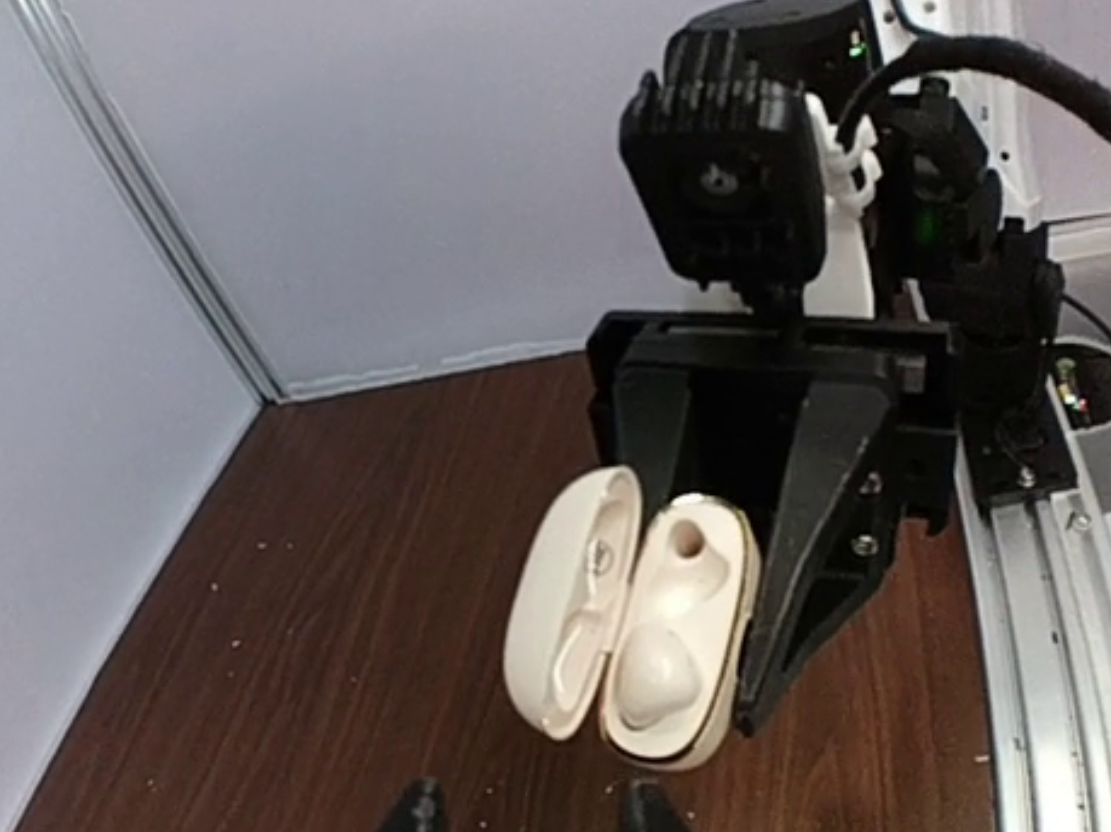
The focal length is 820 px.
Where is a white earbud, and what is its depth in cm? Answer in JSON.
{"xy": [657, 678], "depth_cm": 13.8}
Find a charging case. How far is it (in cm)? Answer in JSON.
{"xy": [625, 605], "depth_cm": 15.5}
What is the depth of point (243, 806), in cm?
48.3
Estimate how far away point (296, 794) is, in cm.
47.9
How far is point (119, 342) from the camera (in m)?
0.786
